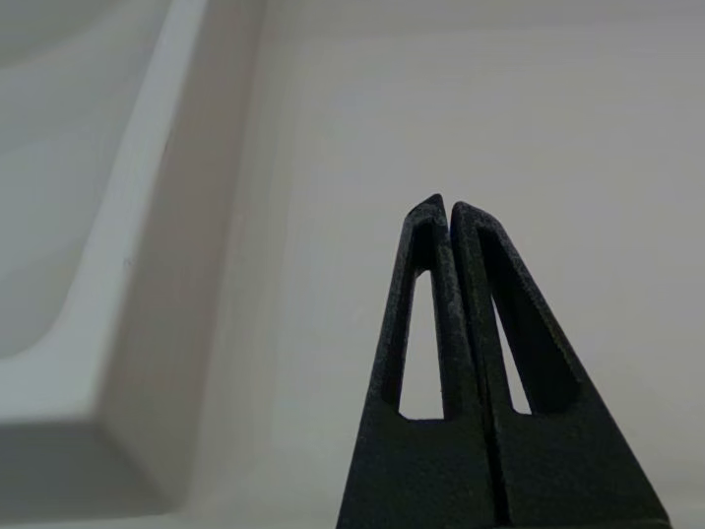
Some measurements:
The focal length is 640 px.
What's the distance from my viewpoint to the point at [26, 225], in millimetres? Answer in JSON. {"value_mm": 318}
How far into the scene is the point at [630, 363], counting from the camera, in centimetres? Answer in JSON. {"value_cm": 20.5}
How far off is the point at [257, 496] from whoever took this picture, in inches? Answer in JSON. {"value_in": 7.7}
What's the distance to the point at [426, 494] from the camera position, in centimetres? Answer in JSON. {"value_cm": 7.1}
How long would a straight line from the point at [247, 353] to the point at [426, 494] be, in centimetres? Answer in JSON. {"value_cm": 16.2}
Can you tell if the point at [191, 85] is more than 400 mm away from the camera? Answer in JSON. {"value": false}
